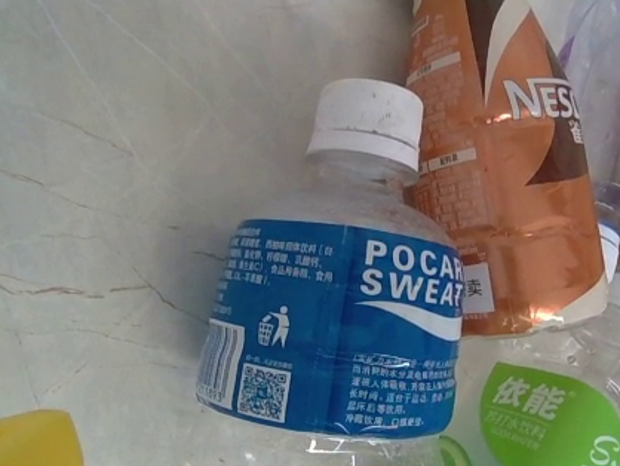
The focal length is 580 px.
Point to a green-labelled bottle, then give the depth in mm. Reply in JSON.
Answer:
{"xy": [559, 432], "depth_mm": 181}

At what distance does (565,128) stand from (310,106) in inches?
3.16

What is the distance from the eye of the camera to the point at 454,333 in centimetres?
14.4

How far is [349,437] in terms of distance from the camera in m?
0.130

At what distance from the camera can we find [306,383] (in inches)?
5.06

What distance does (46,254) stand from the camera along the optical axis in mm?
151

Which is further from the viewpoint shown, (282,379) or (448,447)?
(448,447)

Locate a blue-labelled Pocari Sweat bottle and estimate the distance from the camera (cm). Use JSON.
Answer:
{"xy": [337, 337], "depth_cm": 12.9}

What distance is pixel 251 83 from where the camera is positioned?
7.07 inches

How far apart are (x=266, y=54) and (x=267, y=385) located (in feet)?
0.339

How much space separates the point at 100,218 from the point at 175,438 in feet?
0.212

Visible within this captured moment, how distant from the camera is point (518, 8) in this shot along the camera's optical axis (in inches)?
6.94

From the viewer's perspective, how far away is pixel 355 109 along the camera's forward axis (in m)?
0.151

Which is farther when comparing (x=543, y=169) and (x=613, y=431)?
(x=613, y=431)

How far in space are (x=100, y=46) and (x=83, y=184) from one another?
37 millimetres

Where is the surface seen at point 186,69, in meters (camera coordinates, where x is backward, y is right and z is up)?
(-0.169, -0.035, 0.047)

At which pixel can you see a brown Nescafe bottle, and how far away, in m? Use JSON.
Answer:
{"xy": [500, 146], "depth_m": 0.164}

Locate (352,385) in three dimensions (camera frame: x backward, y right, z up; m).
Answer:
(-0.129, 0.010, -0.034)

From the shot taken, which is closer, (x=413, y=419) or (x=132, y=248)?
(x=413, y=419)

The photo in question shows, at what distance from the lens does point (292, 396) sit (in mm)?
129
